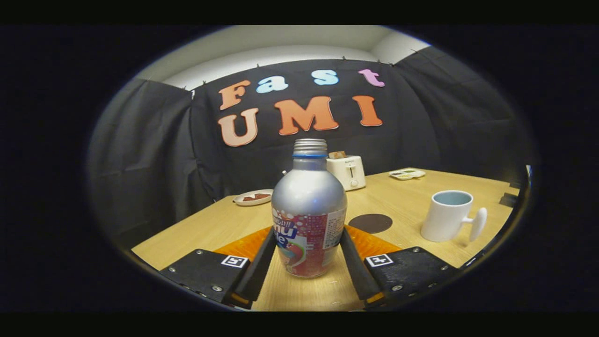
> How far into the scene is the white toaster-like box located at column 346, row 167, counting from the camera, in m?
I'd say 0.493 m.
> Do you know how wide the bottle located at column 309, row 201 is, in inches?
About 2.3 in.
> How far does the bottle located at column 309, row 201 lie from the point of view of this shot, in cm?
Estimated at 10.1 cm.
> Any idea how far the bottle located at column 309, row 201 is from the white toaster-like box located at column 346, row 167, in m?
Somewhere around 0.419 m.
